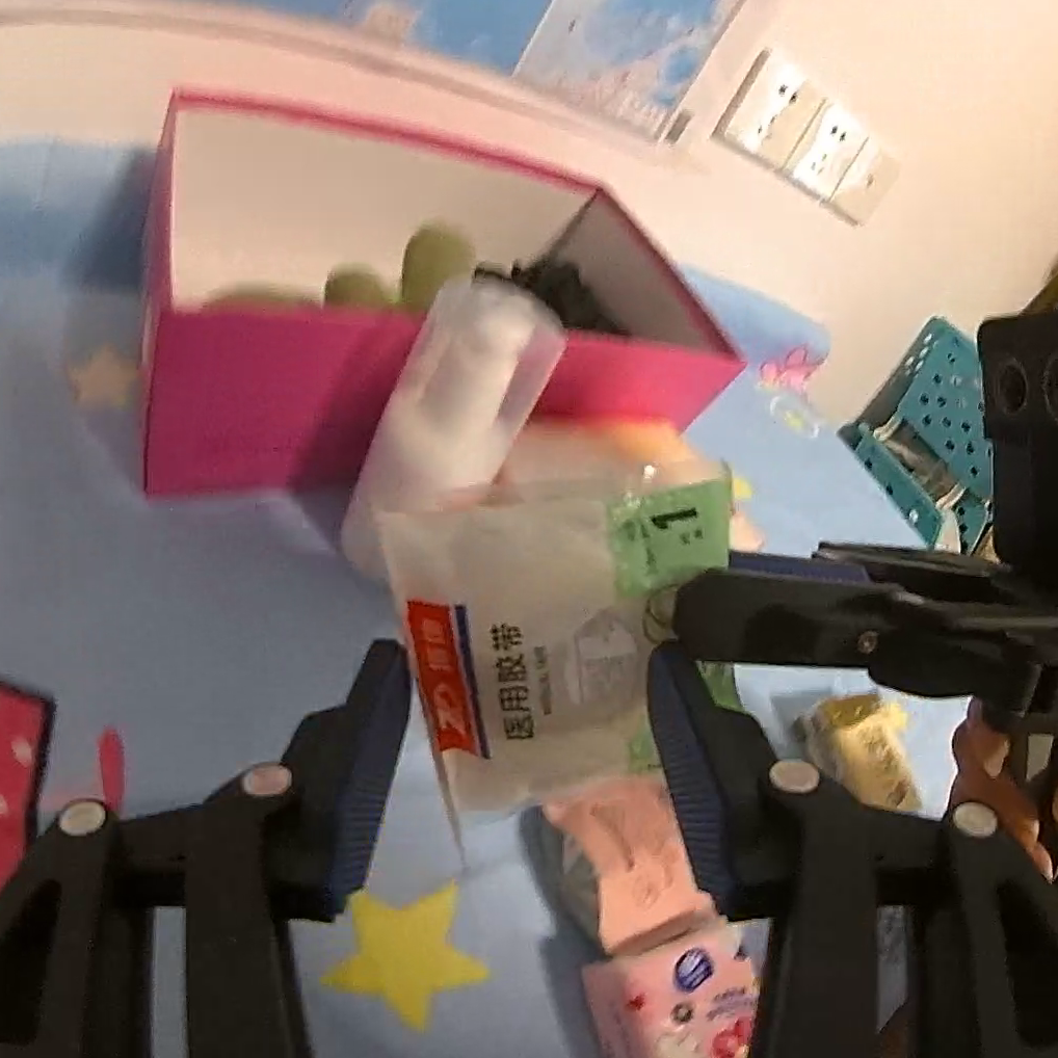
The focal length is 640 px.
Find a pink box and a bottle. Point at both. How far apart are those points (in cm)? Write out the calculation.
Pink box: pixel (278, 397), depth ≈ 20.4 cm
Bottle: pixel (485, 354), depth ≈ 18.8 cm
Offset across the image ≈ 7.3 cm
Depth offset = 20.4 − 18.8 = 1.6 cm
Distance = √(offset across the image² + depth offset²) = √(7.3² + 1.6²) = 7.5 cm
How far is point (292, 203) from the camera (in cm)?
31.3
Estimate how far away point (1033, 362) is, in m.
0.141
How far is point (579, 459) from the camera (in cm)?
25.5
